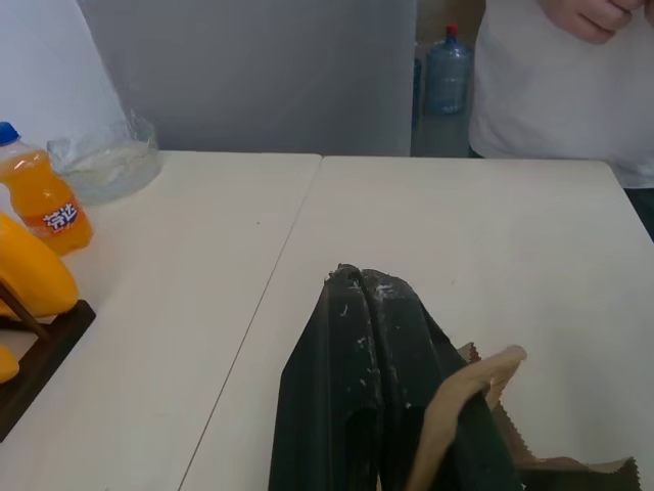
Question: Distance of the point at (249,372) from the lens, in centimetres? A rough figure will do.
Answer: 35

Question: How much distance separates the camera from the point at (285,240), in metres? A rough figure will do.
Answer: 0.48

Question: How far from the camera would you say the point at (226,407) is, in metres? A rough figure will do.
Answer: 0.33

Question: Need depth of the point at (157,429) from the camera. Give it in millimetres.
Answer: 320

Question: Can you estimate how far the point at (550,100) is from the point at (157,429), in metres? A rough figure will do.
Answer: 0.57

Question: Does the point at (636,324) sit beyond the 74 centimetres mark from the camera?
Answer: nope

